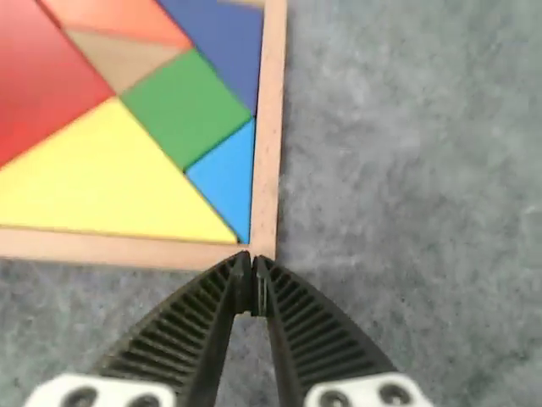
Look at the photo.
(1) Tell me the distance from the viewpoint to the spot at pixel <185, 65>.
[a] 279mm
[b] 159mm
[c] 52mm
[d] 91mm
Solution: b
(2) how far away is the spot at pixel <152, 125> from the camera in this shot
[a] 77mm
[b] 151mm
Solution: b
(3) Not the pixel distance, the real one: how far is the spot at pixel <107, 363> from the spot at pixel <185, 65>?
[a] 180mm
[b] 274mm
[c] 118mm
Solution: c
